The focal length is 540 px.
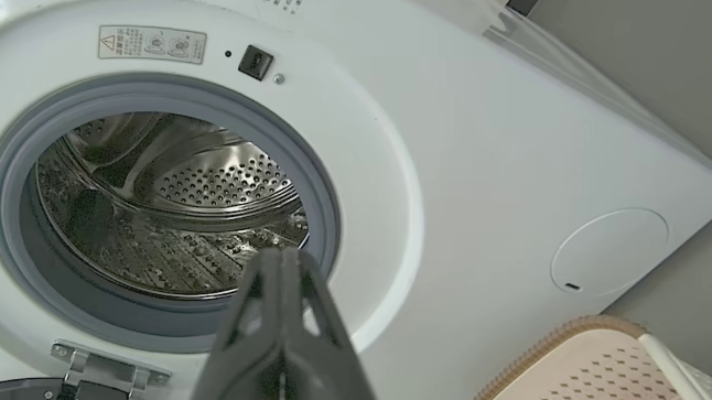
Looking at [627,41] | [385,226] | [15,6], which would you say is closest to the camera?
[15,6]

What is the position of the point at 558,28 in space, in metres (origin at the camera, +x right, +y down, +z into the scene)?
(0.320, -0.276, 0.951)

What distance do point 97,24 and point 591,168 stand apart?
42.6cm

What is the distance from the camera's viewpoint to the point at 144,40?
0.41m

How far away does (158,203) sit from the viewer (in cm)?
89.2

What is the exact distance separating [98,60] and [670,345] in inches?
23.68

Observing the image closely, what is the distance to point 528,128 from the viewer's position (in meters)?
0.48

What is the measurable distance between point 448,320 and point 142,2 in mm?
433

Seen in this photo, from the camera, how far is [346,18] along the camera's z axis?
1.313 feet

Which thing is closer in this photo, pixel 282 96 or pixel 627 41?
pixel 282 96

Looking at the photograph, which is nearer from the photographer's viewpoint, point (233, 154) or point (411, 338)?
point (411, 338)

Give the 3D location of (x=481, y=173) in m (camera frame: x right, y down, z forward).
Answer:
(0.106, -0.023, 0.498)

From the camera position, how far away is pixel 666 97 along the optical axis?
716mm

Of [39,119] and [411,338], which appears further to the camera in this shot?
[411,338]

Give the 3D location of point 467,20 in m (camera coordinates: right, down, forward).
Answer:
(0.086, -0.142, 0.458)

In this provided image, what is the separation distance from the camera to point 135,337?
0.59 metres

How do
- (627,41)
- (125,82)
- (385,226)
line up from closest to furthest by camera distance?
(125,82)
(385,226)
(627,41)

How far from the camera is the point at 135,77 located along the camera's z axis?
42.4cm

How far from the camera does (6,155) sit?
437 millimetres

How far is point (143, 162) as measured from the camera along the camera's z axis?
34.37 inches

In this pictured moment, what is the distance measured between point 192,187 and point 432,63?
57.1cm

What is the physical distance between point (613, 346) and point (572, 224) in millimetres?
116

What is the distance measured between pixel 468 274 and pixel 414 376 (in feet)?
0.55
